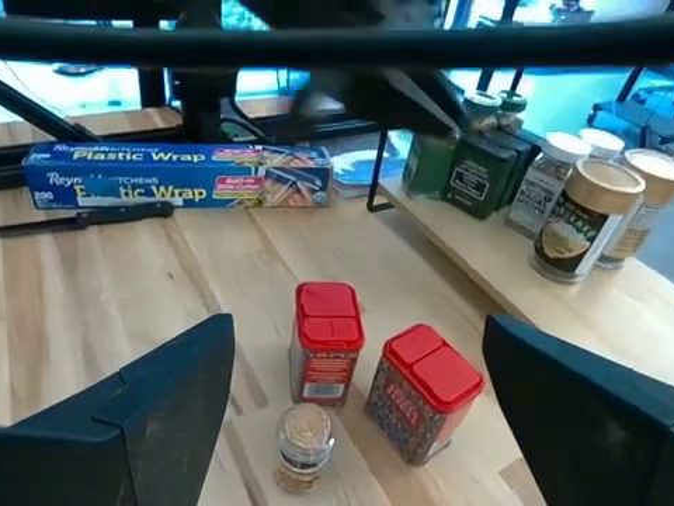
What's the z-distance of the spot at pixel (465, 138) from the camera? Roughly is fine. ~0.51 meters
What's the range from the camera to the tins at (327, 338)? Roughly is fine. ~0.32 meters
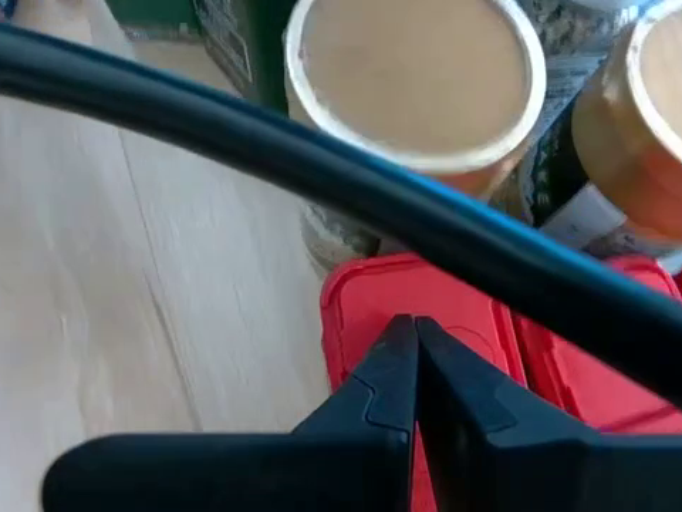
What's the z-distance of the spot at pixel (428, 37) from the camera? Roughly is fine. ~0.09 meters
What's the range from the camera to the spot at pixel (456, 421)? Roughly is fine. ~0.07 meters
